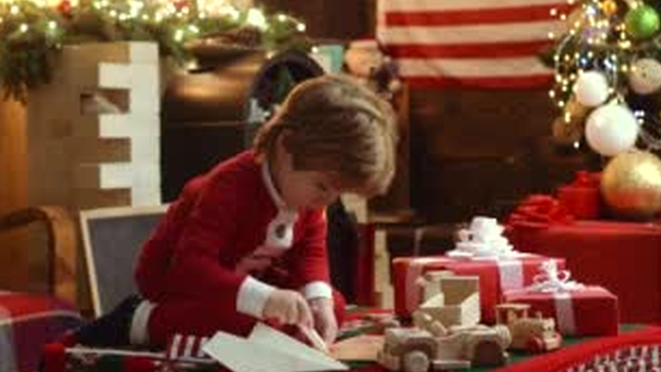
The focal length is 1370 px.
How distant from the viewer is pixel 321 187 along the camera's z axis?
2.42 m

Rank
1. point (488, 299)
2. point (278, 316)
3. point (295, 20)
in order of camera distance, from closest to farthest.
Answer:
1. point (278, 316)
2. point (488, 299)
3. point (295, 20)

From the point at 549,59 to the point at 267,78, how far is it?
1.10 m

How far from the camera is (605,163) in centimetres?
515

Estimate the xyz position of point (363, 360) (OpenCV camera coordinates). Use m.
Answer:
(0.05, 0.29, 2.31)

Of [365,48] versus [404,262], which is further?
[365,48]

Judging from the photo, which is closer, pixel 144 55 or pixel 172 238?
pixel 172 238

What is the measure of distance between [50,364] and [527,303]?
88 cm

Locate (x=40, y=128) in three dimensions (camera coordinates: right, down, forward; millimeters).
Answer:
(-968, -191, 4534)

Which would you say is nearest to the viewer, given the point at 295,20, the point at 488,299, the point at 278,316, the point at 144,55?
the point at 278,316

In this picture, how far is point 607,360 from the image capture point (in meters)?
2.47

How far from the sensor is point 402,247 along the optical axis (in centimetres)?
610

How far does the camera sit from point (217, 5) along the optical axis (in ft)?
16.7

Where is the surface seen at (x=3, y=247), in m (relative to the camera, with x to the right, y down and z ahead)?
(-1.09, 0.21, 4.53)

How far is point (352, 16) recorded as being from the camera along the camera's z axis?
6559 millimetres

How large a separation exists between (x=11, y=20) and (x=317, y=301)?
7.55 ft

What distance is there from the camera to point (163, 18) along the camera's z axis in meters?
4.62

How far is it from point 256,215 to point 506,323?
1.61 ft

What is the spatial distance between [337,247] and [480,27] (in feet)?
5.33

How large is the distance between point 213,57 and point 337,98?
2.53 meters

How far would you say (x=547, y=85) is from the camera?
607cm

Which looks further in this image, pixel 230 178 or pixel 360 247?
pixel 360 247

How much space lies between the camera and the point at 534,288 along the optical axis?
2666 mm
